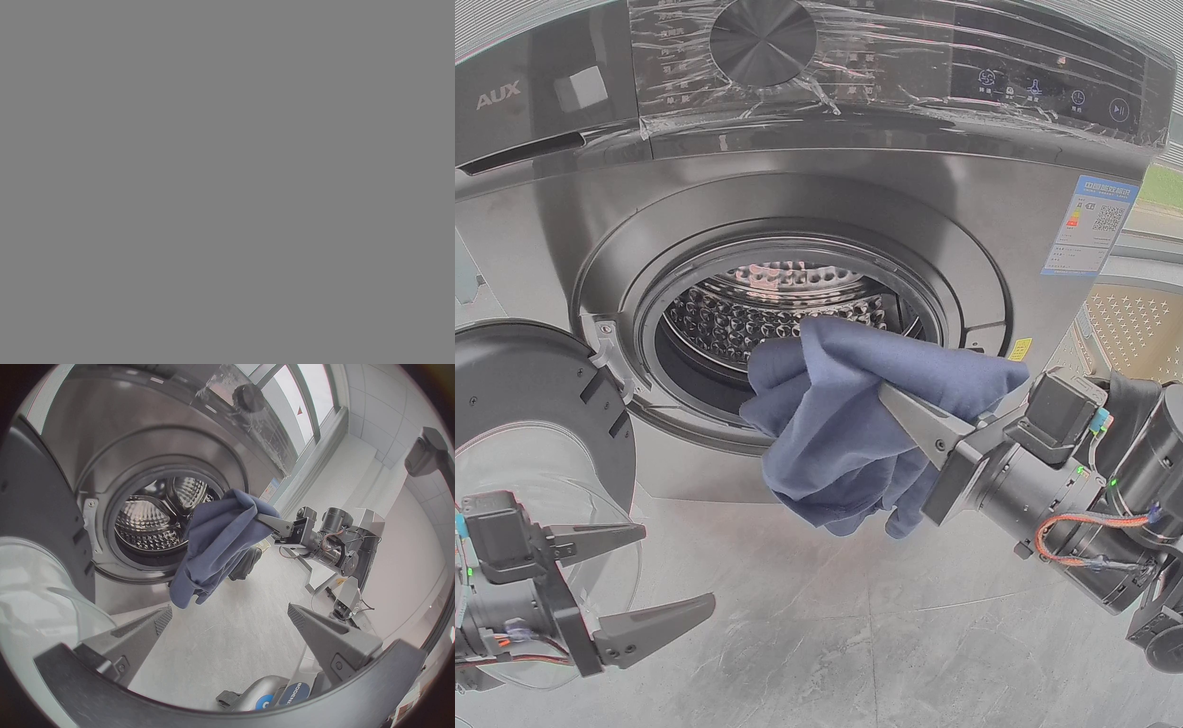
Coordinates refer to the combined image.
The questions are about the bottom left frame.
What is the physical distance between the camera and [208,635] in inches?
21.89

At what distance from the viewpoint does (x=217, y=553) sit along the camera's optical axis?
20.4 cm

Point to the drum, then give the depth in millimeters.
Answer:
(152, 521), 536 millimeters

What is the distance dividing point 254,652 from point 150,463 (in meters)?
0.927

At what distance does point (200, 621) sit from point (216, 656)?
201mm

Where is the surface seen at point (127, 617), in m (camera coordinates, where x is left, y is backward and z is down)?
(0.442, -0.407, 0.318)

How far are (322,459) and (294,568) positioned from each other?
184.3 cm

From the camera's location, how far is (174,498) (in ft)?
1.734

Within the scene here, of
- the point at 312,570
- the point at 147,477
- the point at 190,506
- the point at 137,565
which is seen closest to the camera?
the point at 147,477

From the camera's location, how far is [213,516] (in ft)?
0.697

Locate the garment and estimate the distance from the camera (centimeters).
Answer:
(213,543), 20.4 centimeters

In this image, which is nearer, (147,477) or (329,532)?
(147,477)

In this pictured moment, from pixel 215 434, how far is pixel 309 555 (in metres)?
0.296

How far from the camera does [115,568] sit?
0.255 m

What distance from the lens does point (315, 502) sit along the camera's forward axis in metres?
1.765

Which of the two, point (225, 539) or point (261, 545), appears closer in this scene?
point (225, 539)

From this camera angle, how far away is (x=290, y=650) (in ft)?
2.260

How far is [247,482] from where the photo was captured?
1.014 feet

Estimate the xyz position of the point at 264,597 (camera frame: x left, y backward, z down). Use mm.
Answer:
(-327, -1014, 457)
